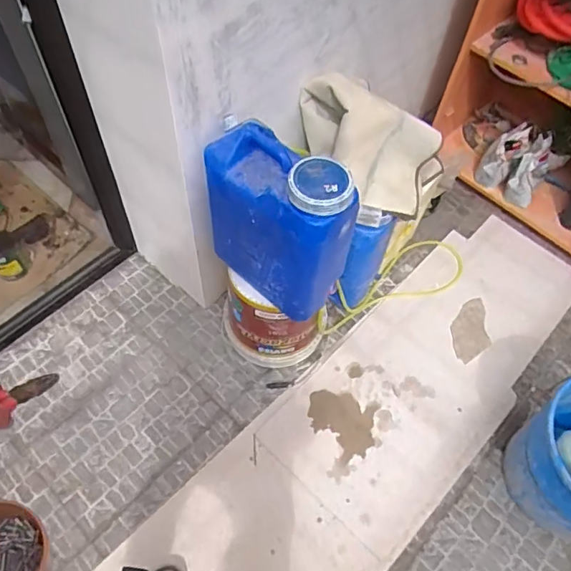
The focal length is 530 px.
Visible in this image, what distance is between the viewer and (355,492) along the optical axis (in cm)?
141.2

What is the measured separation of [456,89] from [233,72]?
1079mm

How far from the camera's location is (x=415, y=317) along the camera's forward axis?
170.1 centimetres

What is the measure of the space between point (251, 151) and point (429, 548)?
3.534 ft

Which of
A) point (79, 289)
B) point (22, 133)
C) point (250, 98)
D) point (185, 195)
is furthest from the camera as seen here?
point (22, 133)

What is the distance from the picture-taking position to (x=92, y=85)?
43.92 inches

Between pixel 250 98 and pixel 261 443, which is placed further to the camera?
pixel 261 443

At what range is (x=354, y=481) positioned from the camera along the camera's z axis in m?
1.424

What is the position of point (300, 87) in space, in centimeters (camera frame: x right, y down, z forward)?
(3.5, -46.7, 122.4)

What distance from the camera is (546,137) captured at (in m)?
1.806

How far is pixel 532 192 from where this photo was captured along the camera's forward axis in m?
1.851

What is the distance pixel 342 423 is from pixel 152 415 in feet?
1.759

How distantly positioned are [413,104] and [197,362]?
1.247 metres

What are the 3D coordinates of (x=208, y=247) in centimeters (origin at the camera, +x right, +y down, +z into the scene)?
(-21.7, -10.7, 146.0)

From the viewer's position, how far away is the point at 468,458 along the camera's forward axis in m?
1.480

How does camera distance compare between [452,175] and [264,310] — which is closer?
[264,310]

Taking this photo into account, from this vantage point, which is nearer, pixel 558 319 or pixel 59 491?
pixel 59 491

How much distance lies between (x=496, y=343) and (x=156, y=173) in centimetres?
115.1

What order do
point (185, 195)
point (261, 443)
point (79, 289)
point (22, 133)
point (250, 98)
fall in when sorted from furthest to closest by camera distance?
point (22, 133)
point (79, 289)
point (261, 443)
point (185, 195)
point (250, 98)

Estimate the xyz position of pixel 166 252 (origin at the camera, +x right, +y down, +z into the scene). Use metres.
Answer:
(-0.369, -0.103, 1.618)

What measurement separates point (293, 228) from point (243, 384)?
2.389ft

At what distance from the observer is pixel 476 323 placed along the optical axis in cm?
172.0

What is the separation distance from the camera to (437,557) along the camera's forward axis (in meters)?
1.353
